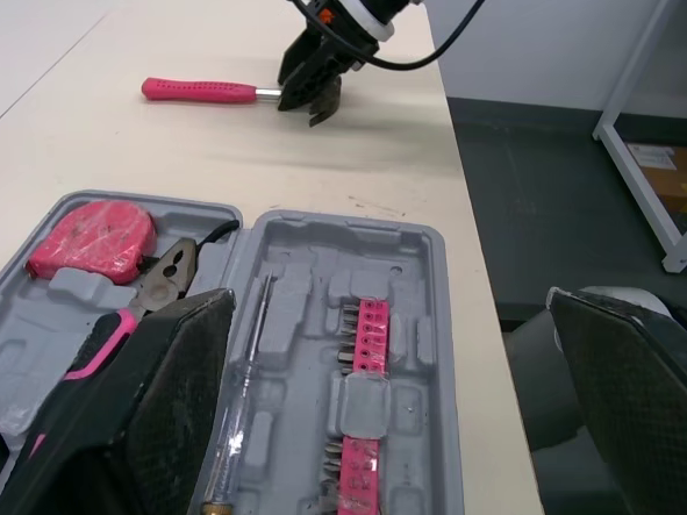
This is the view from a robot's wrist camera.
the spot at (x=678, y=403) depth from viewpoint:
6.2 centimetres
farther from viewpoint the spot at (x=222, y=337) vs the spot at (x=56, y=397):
the spot at (x=56, y=397)
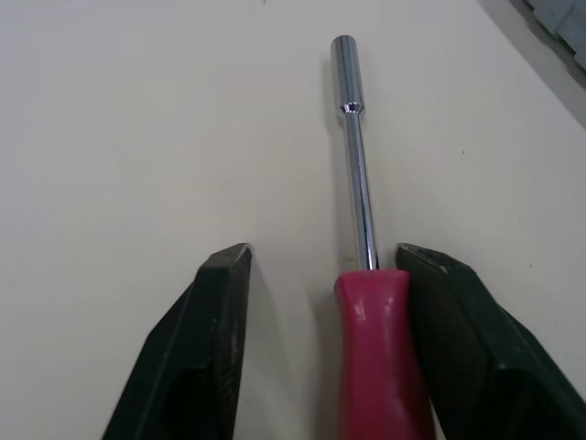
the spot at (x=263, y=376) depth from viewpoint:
8.7 centimetres
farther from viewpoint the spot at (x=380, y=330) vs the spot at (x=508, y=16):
the spot at (x=508, y=16)
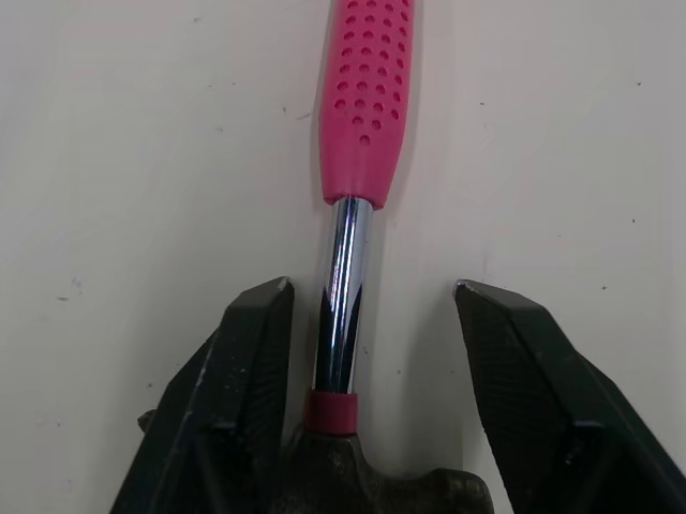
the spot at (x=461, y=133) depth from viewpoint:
11.2 centimetres
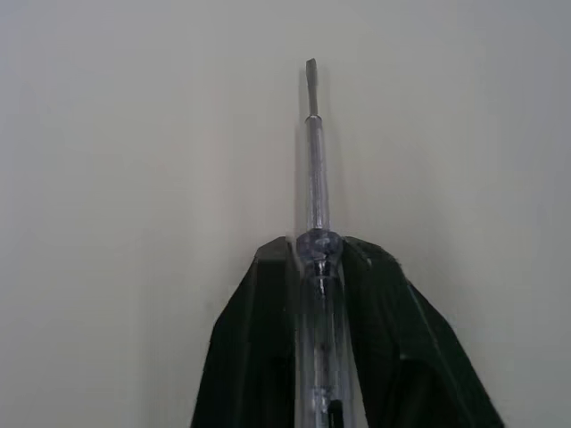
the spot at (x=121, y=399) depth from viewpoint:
8.6 centimetres
